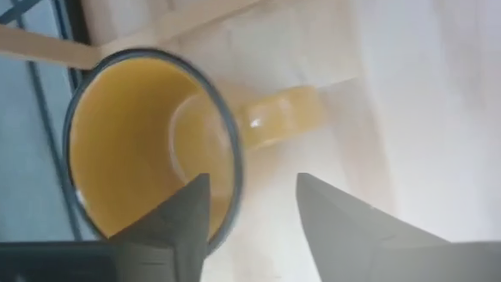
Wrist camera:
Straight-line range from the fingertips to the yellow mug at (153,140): 121 millimeters.
